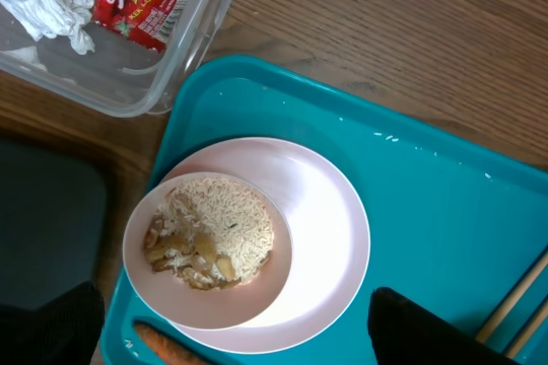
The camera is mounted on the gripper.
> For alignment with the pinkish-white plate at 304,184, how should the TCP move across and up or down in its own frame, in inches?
right: 2.2, down: 1.8
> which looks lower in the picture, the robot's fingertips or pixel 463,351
Pixel 463,351
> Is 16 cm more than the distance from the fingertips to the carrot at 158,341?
No
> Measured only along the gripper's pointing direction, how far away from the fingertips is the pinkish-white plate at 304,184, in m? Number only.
0.169
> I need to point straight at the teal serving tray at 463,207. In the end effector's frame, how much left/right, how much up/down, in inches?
right: 7.8, down: 2.8
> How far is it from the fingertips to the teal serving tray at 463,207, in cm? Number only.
27.4
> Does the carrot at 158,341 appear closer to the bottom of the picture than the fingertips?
Yes
